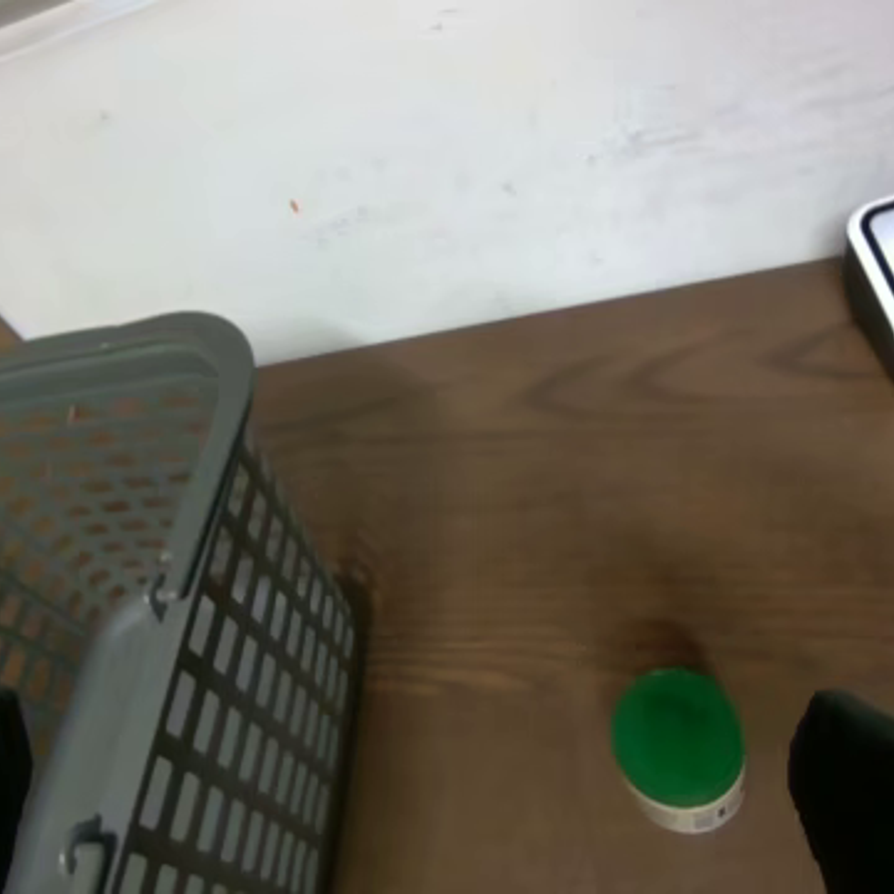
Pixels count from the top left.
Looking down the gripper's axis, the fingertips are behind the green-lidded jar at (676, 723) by 9.4 in.
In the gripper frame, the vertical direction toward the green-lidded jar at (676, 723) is down.
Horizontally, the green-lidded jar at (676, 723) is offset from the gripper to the right.
